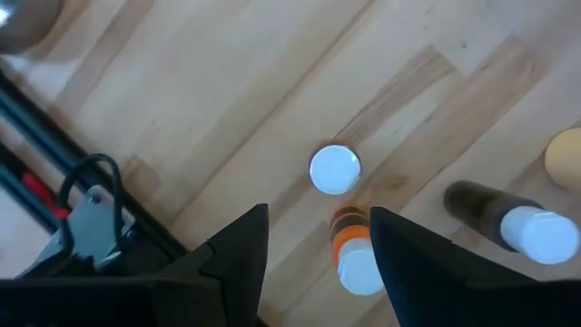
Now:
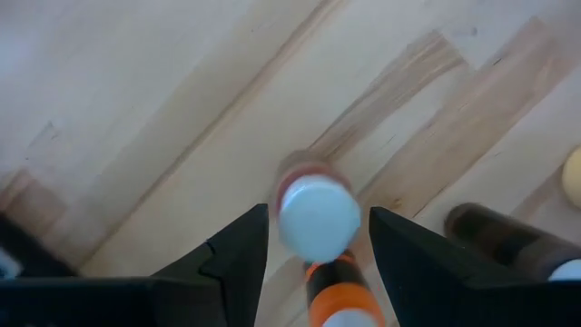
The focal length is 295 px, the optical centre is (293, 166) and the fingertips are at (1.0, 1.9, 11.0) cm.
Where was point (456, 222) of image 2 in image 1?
[453, 195]
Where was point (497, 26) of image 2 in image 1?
[482, 41]
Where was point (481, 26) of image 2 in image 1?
[469, 42]
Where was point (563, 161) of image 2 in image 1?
[545, 147]
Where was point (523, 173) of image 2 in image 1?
[510, 156]
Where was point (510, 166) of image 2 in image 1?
[499, 151]
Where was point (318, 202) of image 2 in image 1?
[333, 161]
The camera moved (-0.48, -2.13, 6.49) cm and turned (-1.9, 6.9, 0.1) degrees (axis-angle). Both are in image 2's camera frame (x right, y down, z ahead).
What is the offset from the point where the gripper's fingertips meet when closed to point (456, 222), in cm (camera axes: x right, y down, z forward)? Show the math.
Match in image 1: (453, 195)
Lens distortion: small
With the camera's turn undone = (453, 195) rotated by (1.9, -6.9, -0.1) degrees = (409, 184)
Disparity in x = 409 - 456 = -47 px
Pixels from centre = 409 - 293 = 116 px
Depth = (focal length * move right - pixels from centre * move ahead) / disparity = (295 * (-0.48) - 116 * 6.49) / (-47) = (-141.6 - 752.84) / (-47) = -894.44 / (-47) = 19.0 cm
Right of the camera = (x - centre x) * depth / focal length = (456 - 293) * 19.0 / 295 = 10.5 cm
Down from the camera = (y - centre y) * depth / focal length = (222 - 166) * 19.0 / 295 = 3.6 cm
From the fingertips = (right, down, depth) - fingertips = (10.5, 3.6, 19.0) - (1.0, 1.9, 11.0) = (9.5, 1.7, 8.0) cm
Would the fingertips close on that exact spot? no
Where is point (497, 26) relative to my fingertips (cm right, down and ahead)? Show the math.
Match in image 1: (482, 41)
Lens distortion: small
With the camera's turn undone = (482, 41) rotated by (1.9, -6.9, -0.1) degrees = (437, 38)
Disparity in x = 437 - 497 = -60 px
Pixels from centre = 437 - 293 = 144 px
Depth = (focal length * move right - pixels from centre * move ahead) / disparity = (295 * (-0.48) - 144 * 6.49) / (-60) = (-141.6 - 934.56) / (-60) = -1076.16 / (-60) = 17.9 cm
Right of the camera ≈ 12.6 cm
Down from the camera ≈ -8.6 cm
From the fingertips = (right, down, depth) - fingertips = (12.6, -8.6, 17.9) - (1.0, 1.9, 11.0) = (11.6, -10.5, 6.9) cm
Would the fingertips close on that exact spot? no
